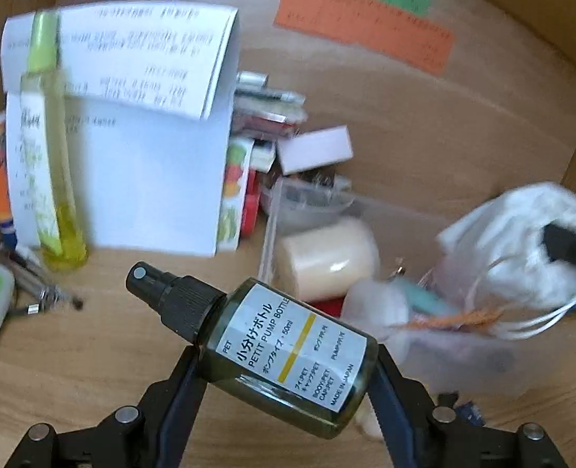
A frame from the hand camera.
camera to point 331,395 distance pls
approx. 0.085 meters
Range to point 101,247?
approx. 0.274 meters
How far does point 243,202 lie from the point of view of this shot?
approx. 0.287 meters
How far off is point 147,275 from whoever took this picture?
approx. 0.111 meters
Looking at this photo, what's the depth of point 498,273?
approx. 0.138 meters
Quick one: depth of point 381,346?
approx. 0.103 meters
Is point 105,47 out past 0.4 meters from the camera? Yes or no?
no
